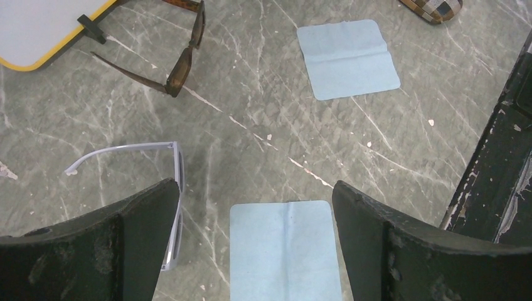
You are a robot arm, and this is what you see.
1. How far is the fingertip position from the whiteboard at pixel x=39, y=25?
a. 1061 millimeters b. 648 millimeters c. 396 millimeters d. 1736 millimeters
c
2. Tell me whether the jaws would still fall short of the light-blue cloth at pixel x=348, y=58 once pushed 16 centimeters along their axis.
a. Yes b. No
a
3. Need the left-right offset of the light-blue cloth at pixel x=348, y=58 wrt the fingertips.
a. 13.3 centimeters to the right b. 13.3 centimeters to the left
a
